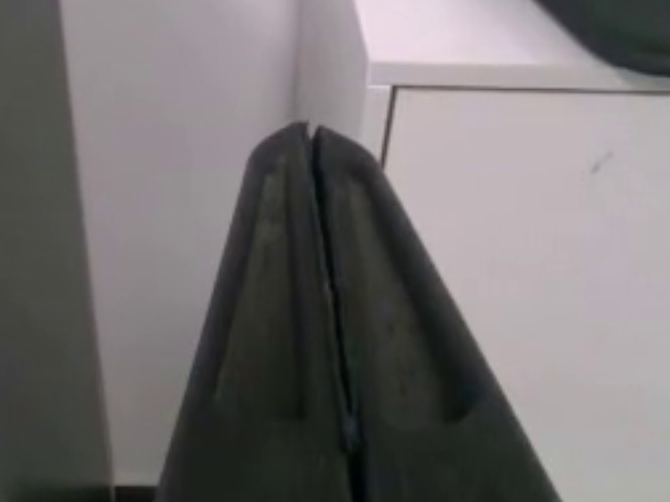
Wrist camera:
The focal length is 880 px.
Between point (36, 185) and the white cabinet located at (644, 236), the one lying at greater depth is point (36, 185).
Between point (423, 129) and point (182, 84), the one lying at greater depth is point (182, 84).
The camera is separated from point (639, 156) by 412 mm.
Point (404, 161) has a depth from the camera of 399 mm.
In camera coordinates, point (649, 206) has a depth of 434 mm.
